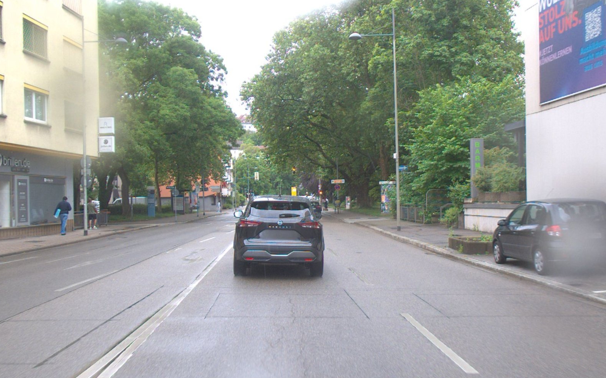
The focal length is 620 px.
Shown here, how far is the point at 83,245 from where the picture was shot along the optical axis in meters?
23.1

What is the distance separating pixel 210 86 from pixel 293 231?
4665 centimetres

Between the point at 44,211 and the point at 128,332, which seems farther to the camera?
the point at 44,211

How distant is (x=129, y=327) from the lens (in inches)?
283

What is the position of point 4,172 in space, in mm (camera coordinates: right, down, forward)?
(-12703, -688, 26071)

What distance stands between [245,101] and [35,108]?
34.3m

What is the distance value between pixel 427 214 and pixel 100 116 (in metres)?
18.6

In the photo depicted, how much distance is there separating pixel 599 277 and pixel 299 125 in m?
53.1

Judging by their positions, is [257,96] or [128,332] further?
[257,96]

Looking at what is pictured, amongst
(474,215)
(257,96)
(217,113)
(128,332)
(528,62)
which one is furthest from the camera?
(257,96)

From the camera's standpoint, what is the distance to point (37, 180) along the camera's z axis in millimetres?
28813

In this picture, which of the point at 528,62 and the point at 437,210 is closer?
the point at 528,62

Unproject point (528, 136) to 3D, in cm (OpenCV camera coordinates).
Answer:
(792, -178, 2182)

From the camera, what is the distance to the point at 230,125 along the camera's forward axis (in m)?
50.7

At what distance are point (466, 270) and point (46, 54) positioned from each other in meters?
22.7

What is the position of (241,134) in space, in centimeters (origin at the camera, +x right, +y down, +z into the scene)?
(-515, -440, 5214)

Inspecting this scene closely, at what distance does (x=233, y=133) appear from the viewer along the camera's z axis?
4970 cm

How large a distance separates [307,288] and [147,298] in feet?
9.39

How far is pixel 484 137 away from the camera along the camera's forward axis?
3194 cm

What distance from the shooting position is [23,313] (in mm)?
8314

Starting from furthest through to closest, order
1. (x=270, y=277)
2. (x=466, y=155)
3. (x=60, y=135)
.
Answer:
1. (x=466, y=155)
2. (x=60, y=135)
3. (x=270, y=277)

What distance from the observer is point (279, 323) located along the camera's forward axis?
7.59m

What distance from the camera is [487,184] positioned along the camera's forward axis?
84.7 ft
